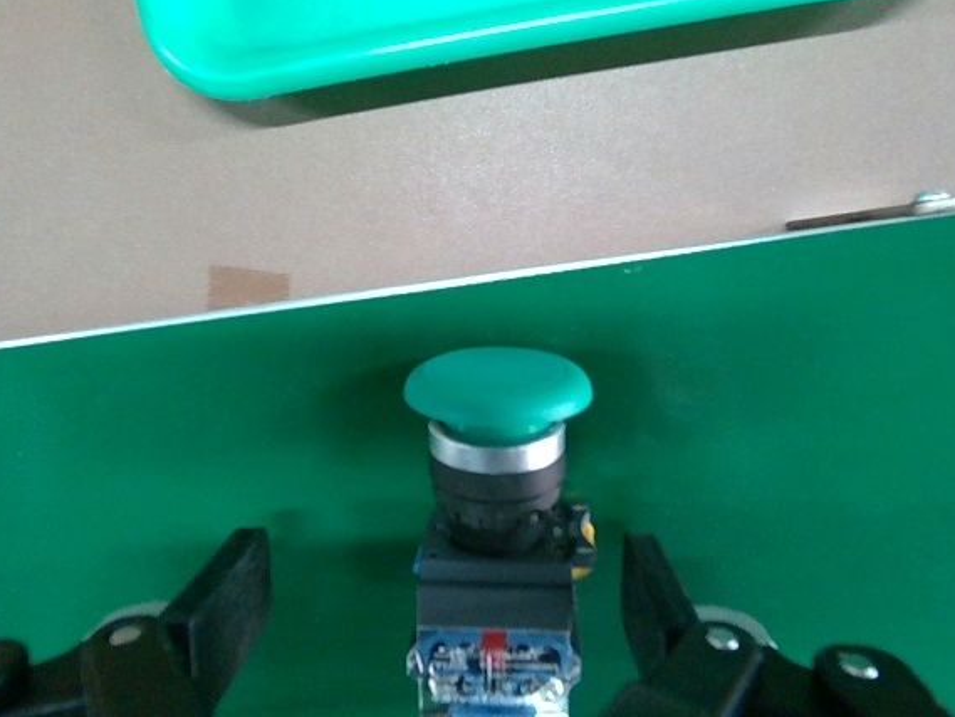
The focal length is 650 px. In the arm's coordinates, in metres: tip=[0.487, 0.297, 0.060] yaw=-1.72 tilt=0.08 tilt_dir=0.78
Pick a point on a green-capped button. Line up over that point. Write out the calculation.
Green-capped button: at (495, 397)
Spot straight below the gripper: (451, 553)
Offset right in the image ≈ 0.013 m
Offset up in the image ≈ 0.045 m
Image right, in the arm's axes = (cos(yaw), sin(yaw)) = (cos(-1.72), sin(-1.72)) = (-0.149, -0.989)
Image up, in the arm's axes = (-sin(yaw), cos(yaw)) = (0.989, -0.149)
Move = offset right × image right + offset up × image up = 0.013 × (-0.149, -0.989) + 0.045 × (0.989, -0.149) = (0.043, -0.020) m
New position = tip + move = (0.487, 0.297) + (0.043, -0.020) = (0.530, 0.277) m
Distance to move = √(0.043² + (-0.020)²) = 0.047 m
Lined up before the move (within 0.02 m)? 0.047 ≥ 0.02, so no
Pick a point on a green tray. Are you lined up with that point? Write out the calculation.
Green tray: at (279, 2)
Spot straight below the gripper: (451, 553)
Offset right in the image ≈ -0.064 m
Offset up in the image ≈ 0.162 m
Image right, in the arm's axes = (cos(yaw), sin(yaw)) = (cos(-1.72), sin(-1.72)) = (-0.149, -0.989)
Image up, in the arm's axes = (-sin(yaw), cos(yaw)) = (0.989, -0.149)
Move = offset right × image right + offset up × image up = -0.064 × (-0.149, -0.989) + 0.162 × (0.989, -0.149) = (0.170, 0.039) m
New position = tip + move = (0.487, 0.297) + (0.170, 0.039) = (0.657, 0.336) m
Distance to move = √(0.170² + 0.039²) = 0.174 m
Lined up (within 0.02 m)? 0.174 ≥ 0.02, so no
